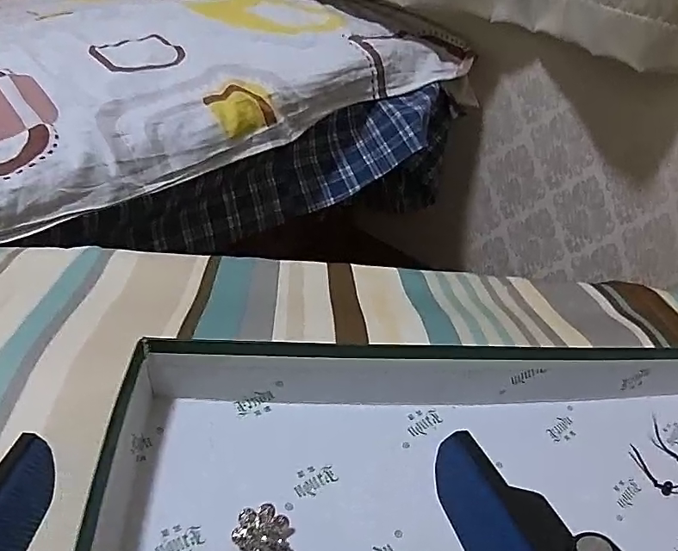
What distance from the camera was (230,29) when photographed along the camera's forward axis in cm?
70.8

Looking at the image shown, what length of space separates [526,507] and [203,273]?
0.289m

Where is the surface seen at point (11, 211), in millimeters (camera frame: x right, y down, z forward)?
(-283, -60, 399)

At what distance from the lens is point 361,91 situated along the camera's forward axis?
0.701m

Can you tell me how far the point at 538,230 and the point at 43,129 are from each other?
2.632 feet

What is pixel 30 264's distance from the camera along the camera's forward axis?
321 mm

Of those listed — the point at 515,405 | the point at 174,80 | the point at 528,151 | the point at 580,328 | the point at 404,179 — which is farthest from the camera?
the point at 404,179

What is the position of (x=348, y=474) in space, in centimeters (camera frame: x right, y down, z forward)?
(0.6, 8.2, 20.9)

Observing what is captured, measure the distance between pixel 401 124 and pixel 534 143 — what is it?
29.0cm

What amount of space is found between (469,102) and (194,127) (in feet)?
1.722

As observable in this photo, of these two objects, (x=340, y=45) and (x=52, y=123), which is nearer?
(x=52, y=123)

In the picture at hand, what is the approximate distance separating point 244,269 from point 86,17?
69.2cm

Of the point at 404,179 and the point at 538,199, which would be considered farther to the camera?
the point at 404,179

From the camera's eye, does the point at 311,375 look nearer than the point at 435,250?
Yes

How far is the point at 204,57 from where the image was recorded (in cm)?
62.4

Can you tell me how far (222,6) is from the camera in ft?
2.678

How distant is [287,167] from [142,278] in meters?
0.387

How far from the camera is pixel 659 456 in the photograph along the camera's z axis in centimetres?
23.0

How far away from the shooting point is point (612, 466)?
0.224 meters

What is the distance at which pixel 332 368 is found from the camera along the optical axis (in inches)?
8.94

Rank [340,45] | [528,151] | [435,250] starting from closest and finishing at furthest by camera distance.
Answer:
[340,45] < [528,151] < [435,250]

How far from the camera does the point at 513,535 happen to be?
0.080m

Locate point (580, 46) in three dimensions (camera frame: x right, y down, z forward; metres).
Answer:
(0.359, -0.327, 0.661)
